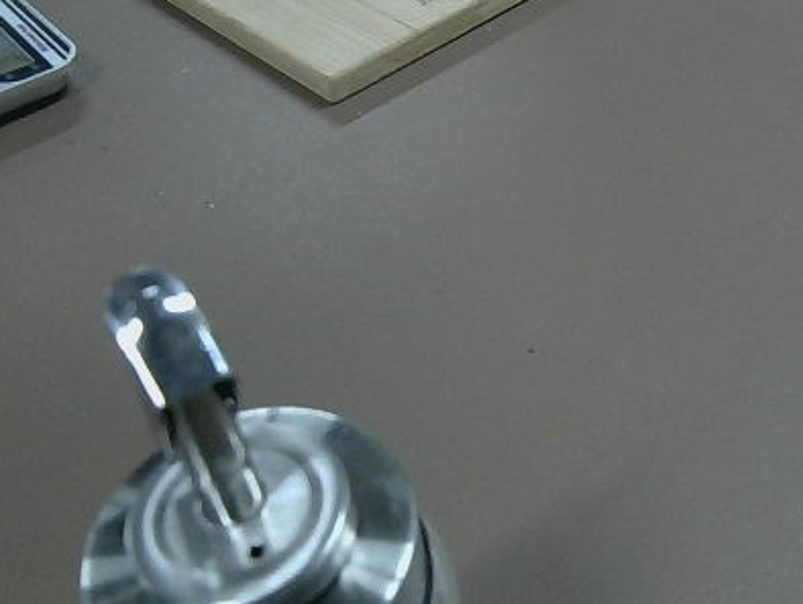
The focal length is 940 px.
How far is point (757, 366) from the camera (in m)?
0.373
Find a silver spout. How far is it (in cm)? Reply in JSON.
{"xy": [157, 323], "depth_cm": 11.8}
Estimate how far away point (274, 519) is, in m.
0.137
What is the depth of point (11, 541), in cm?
33.8
